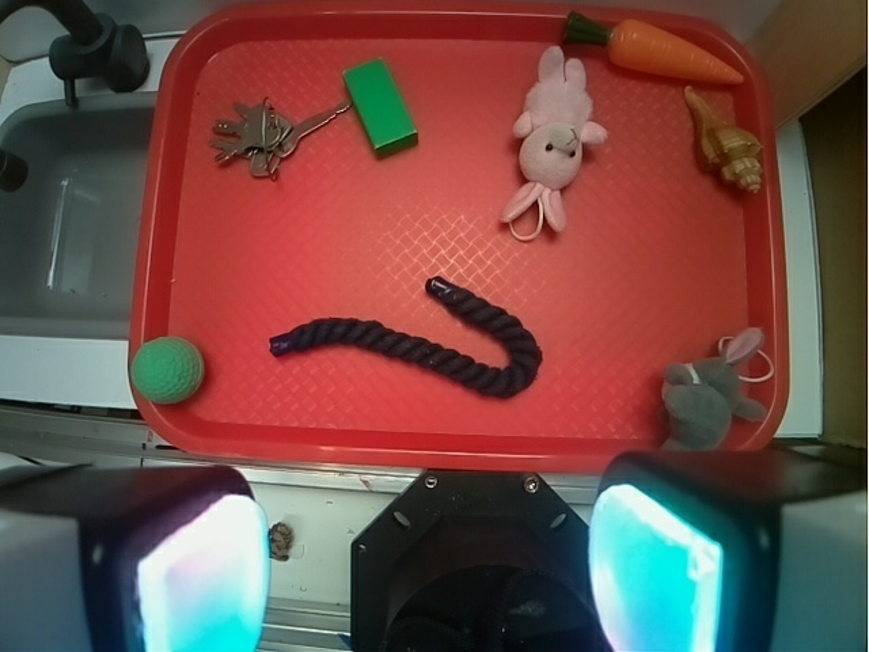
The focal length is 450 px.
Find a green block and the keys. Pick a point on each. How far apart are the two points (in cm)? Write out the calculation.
Green block: at (382, 106), depth ≈ 28.3 cm
Keys: at (258, 135), depth ≈ 29.4 cm
Difference across the image ≈ 8.4 cm
Depth difference = 29.4 - 28.3 = 1.1 cm
Total distance = √(difference across the image² + depth difference²) = √(8.4² + 1.1²) = 8.5 cm
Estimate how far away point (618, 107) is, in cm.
29.4
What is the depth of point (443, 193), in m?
0.292
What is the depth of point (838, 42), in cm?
21.9
